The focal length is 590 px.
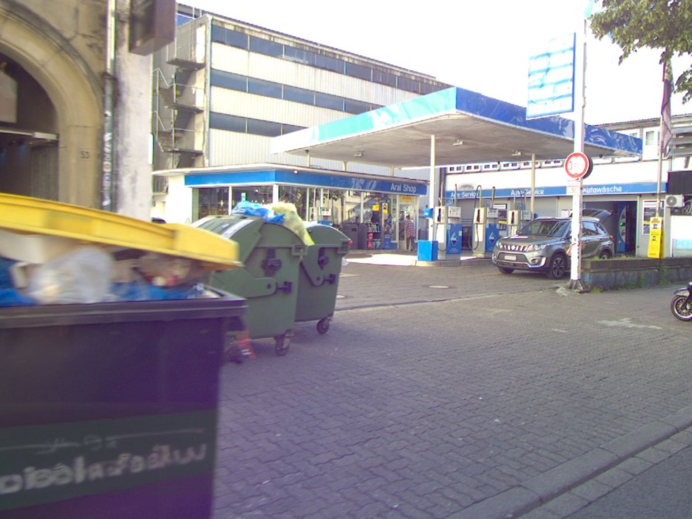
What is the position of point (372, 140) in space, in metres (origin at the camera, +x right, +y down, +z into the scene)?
(0.96, -4.07, 20.77)

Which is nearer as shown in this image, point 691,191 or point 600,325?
point 600,325

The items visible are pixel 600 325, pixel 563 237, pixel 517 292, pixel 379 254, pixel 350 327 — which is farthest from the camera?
pixel 379 254

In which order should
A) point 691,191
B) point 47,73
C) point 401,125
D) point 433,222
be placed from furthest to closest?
point 691,191 > point 433,222 > point 401,125 > point 47,73

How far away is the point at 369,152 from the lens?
2393cm

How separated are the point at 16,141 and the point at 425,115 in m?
10.2

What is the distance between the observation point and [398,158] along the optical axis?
84.6 feet

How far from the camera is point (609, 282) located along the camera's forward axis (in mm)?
14373

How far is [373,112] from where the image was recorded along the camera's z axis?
1769 centimetres

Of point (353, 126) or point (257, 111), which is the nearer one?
point (353, 126)

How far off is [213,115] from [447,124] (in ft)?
51.1

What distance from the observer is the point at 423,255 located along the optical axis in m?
18.5

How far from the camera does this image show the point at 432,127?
1767 cm

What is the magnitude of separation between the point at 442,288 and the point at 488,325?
12.1 feet

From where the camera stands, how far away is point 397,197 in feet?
90.5

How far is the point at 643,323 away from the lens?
943cm

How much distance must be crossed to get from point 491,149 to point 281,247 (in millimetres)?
17913

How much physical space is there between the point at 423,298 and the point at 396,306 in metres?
1.04

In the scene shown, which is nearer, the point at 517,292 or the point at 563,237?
the point at 517,292

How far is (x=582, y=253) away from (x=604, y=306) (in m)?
5.29

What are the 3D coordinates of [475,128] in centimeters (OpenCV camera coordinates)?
(396, -385, 1785)

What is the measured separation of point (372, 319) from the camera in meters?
8.90

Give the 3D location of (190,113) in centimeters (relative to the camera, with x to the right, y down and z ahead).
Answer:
(-790, -718, 2973)
